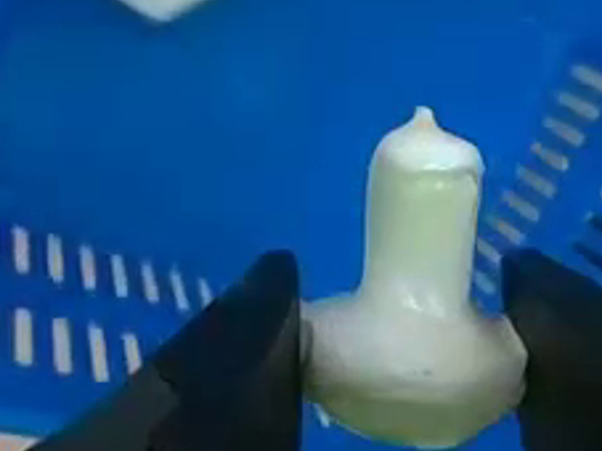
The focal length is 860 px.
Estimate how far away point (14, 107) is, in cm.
17.1
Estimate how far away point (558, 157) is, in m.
0.211
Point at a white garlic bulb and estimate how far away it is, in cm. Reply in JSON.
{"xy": [417, 362], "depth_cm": 9.4}
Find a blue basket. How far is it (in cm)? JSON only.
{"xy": [123, 149], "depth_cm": 18.4}
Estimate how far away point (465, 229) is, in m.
0.100
